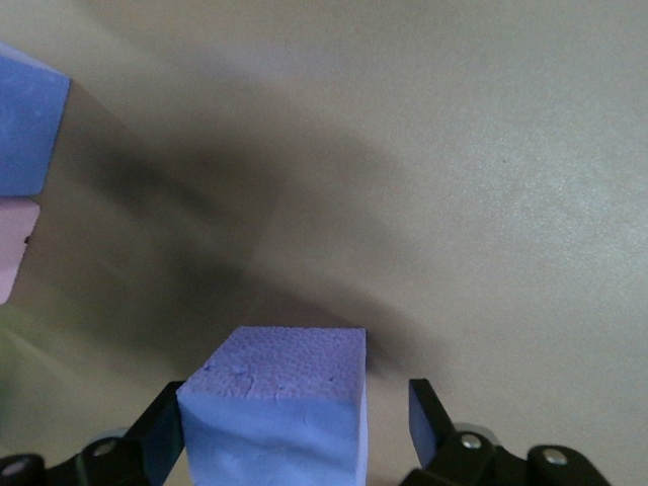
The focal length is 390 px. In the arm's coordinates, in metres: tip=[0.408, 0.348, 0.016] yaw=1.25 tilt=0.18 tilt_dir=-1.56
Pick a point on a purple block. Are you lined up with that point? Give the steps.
Purple block: pixel (273, 409)
Going straight down, the gripper lands at: (300, 387)
Error right in the image ≈ 0.000 m
Error up in the image ≈ 0.014 m, after correcting for the viewing angle (in raw pixels, the point is below the landing spot)
Image right, in the arm's axes = (cos(yaw), sin(yaw)) = (cos(1.25), sin(1.25)) = (0.315, 0.949)
Image up, in the arm's axes = (-sin(yaw), cos(yaw)) = (-0.949, 0.315)
Move = error right × image right + error up × image up = 0.000 × (0.315, 0.949) + 0.014 × (-0.949, 0.315) = (-0.013, 0.004) m
Goal = tip + move = (0.408, 0.348) + (-0.013, 0.004) = (0.395, 0.352) m
Length of the move = √((-0.013)² + 0.004²) = 0.014 m
Lined up (within 0.02 m)? 0.014 < 0.02, so yes
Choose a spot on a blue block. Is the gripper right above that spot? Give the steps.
Blue block: pixel (34, 90)
Going straight down, the gripper lands at: (300, 387)
Error right in the image ≈ -0.113 m
Error up in the image ≈ 0.125 m
Image right, in the arm's axes = (cos(yaw), sin(yaw)) = (cos(1.25), sin(1.25)) = (0.315, 0.949)
Image up, in the arm's axes = (-sin(yaw), cos(yaw)) = (-0.949, 0.315)
Move = error right × image right + error up × image up = -0.113 × (0.315, 0.949) + 0.125 × (-0.949, 0.315) = (-0.154, -0.068) m
Goal = tip + move = (0.408, 0.348) + (-0.154, -0.068) = (0.254, 0.280) m
Length of the move = √((-0.154)² + (-0.068)²) = 0.168 m
Lined up (within 0.02 m)? 0.168 ≥ 0.02, so no
